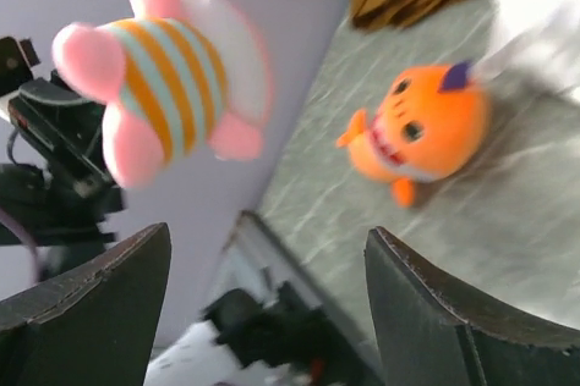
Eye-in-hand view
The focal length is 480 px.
Drawing a vertical divider line midway between the striped belly and the orange shark, which side of it is the striped belly on, right or left?
Left
If the camera photo were rotated 180 degrees, which side of the orange shark would the striped belly appear on: right or left?
Right
Would a student be correct in claiming the camera is closer to the striped belly than to the orange shark?
Yes
If the camera fired its flash, would the orange shark catch more of that light than the striped belly?
No
